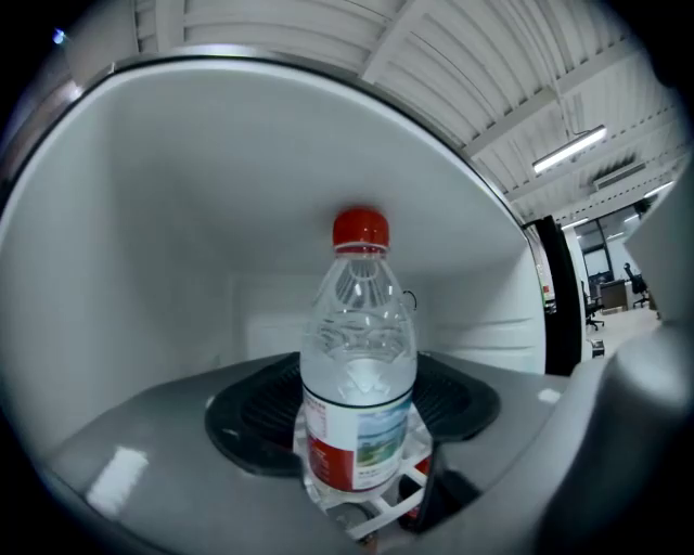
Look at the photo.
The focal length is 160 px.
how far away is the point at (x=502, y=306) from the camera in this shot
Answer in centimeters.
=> 19.6
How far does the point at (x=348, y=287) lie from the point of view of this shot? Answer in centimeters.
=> 6.5
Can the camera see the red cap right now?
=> yep
